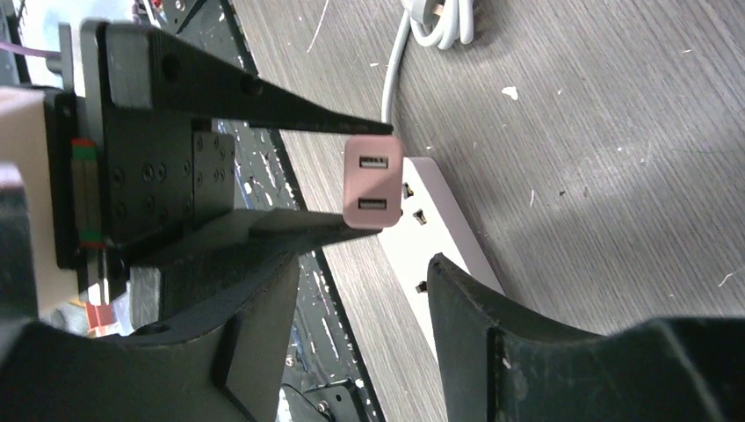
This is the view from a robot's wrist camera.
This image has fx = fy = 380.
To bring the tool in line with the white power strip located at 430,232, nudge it right.
